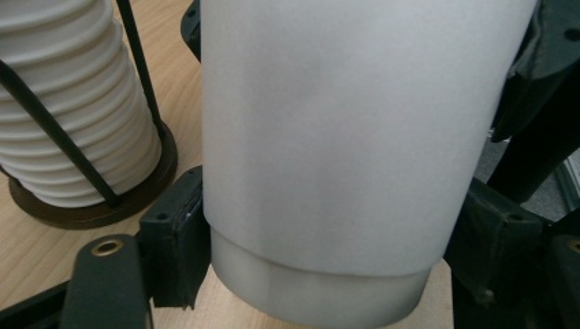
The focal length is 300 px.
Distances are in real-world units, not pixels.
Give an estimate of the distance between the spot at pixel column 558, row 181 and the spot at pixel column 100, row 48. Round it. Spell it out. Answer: Fifty-eight inches
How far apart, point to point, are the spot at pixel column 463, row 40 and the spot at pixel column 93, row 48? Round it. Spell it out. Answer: Six inches
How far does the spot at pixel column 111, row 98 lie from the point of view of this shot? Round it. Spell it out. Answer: Six inches
